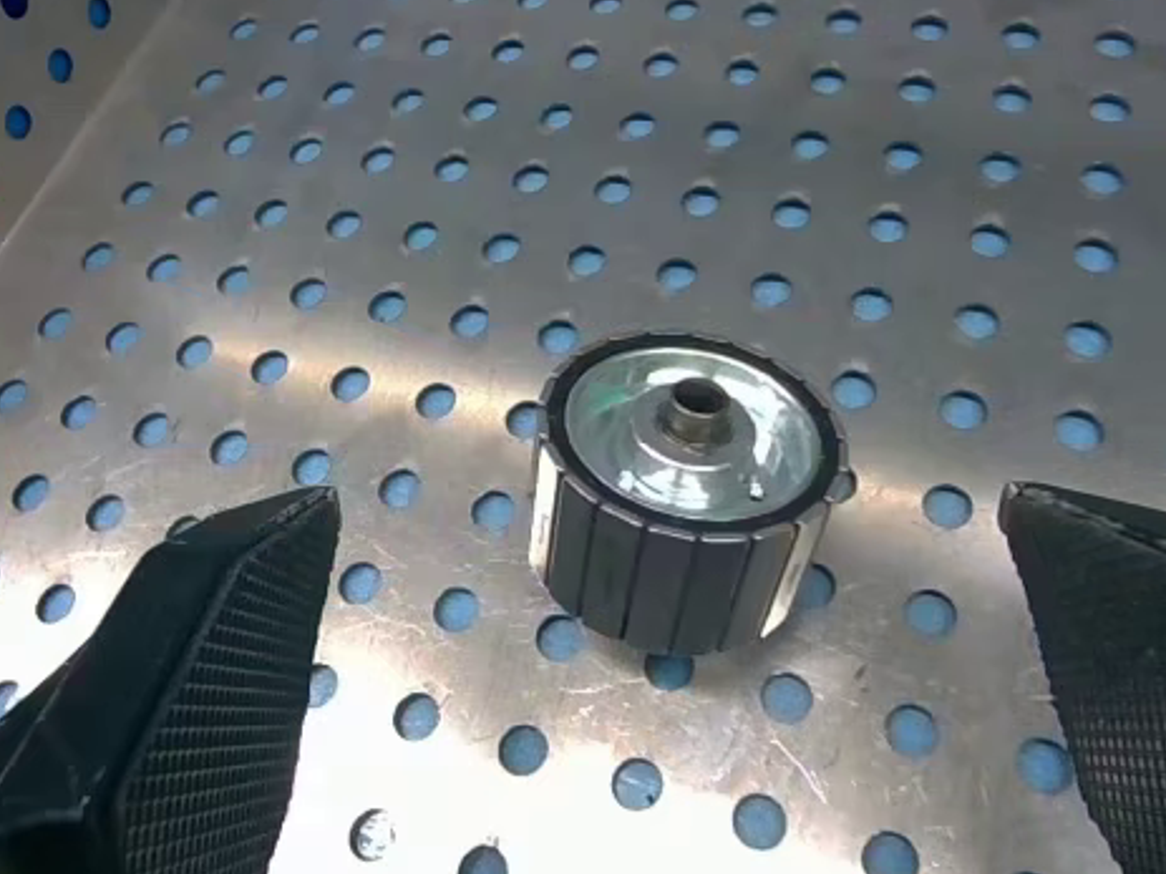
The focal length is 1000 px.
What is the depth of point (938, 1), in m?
0.224
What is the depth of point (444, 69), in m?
0.231
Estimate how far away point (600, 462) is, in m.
0.141
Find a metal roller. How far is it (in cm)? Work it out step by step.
Location: (688, 459)
Edges: (670, 651), (703, 335)
Size in the image = sqrt((703 - 670)^2 + (651 - 335)^2) = 318 px
Physical size: about 4.8 cm
Distance from the camera = focal length * physical size / size in the image = 1000 * 4.8 / 318 = 15.1 cm
